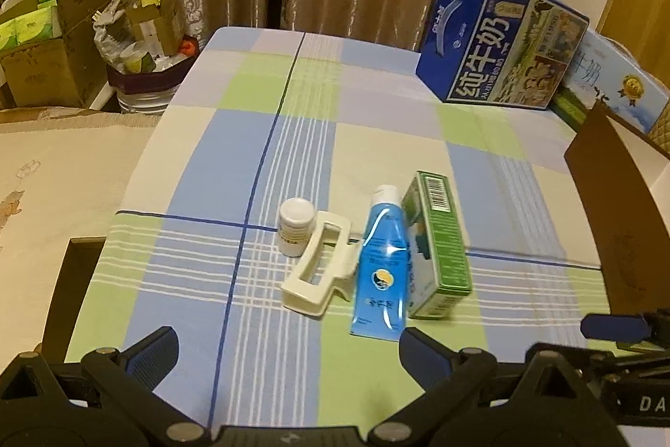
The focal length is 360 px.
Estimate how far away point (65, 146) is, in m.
0.766
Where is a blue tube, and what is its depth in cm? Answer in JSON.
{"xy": [382, 266], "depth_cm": 28.9}
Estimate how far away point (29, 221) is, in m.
0.623
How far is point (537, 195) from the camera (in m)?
0.379
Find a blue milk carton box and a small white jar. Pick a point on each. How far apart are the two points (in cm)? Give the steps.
Blue milk carton box: at (498, 38), depth ≈ 38.0 cm
Small white jar: at (296, 226), depth ≈ 27.0 cm
Offset across the image ≈ 40.6 cm
Depth offset = 38.0 − 27.0 = 11.0 cm
Straight-line distance = √(offset across the image² + depth offset²) = √(40.6² + 11.0²) = 42.1 cm
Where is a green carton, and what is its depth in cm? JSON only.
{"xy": [438, 247], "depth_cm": 24.8}
